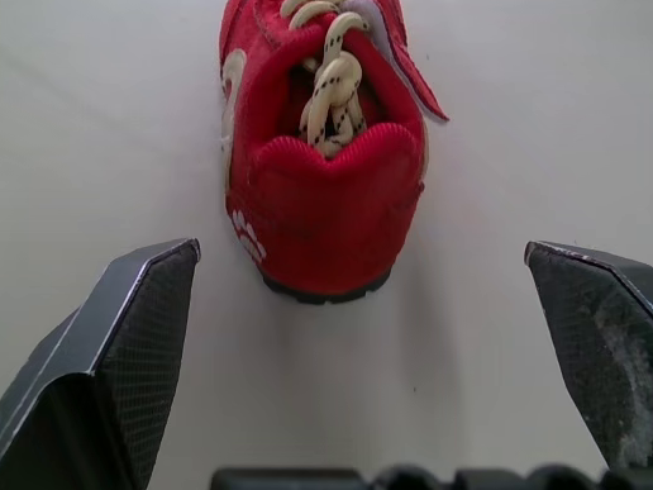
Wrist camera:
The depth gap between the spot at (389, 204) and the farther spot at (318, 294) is 0.030 m.
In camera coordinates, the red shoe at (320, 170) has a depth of 0.109 m.
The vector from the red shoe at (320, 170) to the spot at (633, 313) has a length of 0.064 m.
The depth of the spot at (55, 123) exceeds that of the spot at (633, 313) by 0.117 m.
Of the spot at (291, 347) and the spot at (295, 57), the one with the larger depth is the spot at (291, 347).
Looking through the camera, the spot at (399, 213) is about 0.128 m away.
